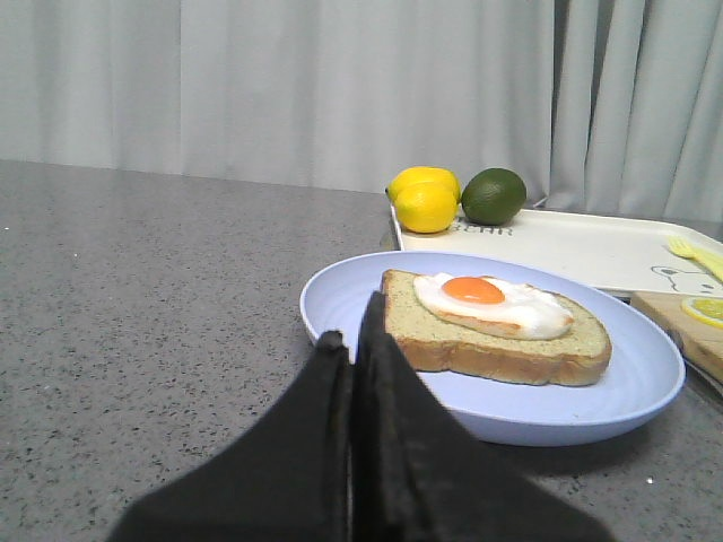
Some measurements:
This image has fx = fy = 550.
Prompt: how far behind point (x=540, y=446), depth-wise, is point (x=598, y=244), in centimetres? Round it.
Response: 38cm

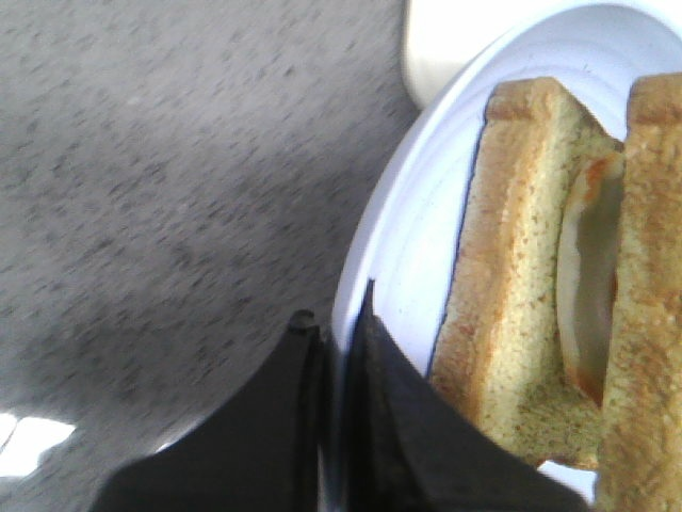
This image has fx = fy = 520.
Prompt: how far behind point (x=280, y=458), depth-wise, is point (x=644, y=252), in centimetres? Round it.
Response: 7cm

